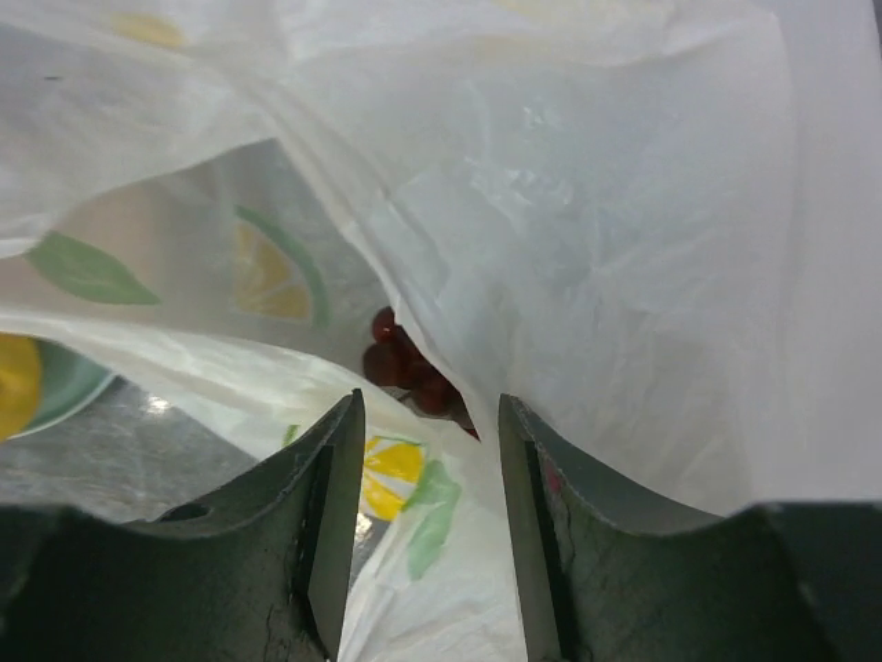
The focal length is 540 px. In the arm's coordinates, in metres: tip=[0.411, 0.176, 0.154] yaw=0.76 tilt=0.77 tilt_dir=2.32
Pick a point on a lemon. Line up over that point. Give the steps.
Lemon: at (19, 357)
Going straight down, the gripper lands at: (431, 346)
Offset right in the image ≈ -0.187 m
Offset up in the image ≈ 0.000 m
Image right, in the arm's axes = (cos(yaw), sin(yaw)) = (cos(0.76), sin(0.76)) = (0.725, 0.689)
Image up, in the arm's axes = (-sin(yaw), cos(yaw)) = (-0.689, 0.725)
Move = offset right × image right + offset up × image up = -0.187 × (0.725, 0.689) + 0.000 × (-0.689, 0.725) = (-0.136, -0.129) m
New position = tip + move = (0.411, 0.176) + (-0.136, -0.129) = (0.275, 0.047) m
Length of the move = √((-0.136)² + (-0.129)²) = 0.187 m
Lined up to begin with (within 0.02 m)? 0.187 ≥ 0.02, so no
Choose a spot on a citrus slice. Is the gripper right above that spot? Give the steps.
Citrus slice: at (393, 461)
Going straight down, the gripper lands at: (431, 346)
Offset right in the image ≈ -0.015 m
Offset up in the image ≈ -0.033 m
Image right, in the arm's axes = (cos(yaw), sin(yaw)) = (cos(0.76), sin(0.76)) = (0.725, 0.689)
Image up, in the arm's axes = (-sin(yaw), cos(yaw)) = (-0.689, 0.725)
Move = offset right × image right + offset up × image up = -0.015 × (0.725, 0.689) + (-0.033) × (-0.689, 0.725) = (0.012, -0.034) m
New position = tip + move = (0.411, 0.176) + (0.012, -0.034) = (0.423, 0.142) m
Length of the move = √(0.012² + (-0.034)²) = 0.036 m
Lined up (within 0.02 m)? 0.036 ≥ 0.02, so no
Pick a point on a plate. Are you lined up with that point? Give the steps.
Plate: at (75, 379)
Going straight down, the gripper lands at: (431, 346)
Offset right in the image ≈ -0.186 m
Offset up in the image ≈ -0.016 m
Image right, in the arm's axes = (cos(yaw), sin(yaw)) = (cos(0.76), sin(0.76)) = (0.725, 0.689)
Image up, in the arm's axes = (-sin(yaw), cos(yaw)) = (-0.689, 0.725)
Move = offset right × image right + offset up × image up = -0.186 × (0.725, 0.689) + (-0.016) × (-0.689, 0.725) = (-0.124, -0.140) m
New position = tip + move = (0.411, 0.176) + (-0.124, -0.140) = (0.287, 0.036) m
Length of the move = √((-0.124)² + (-0.140)²) = 0.187 m
Lined up (within 0.02 m)? 0.187 ≥ 0.02, so no
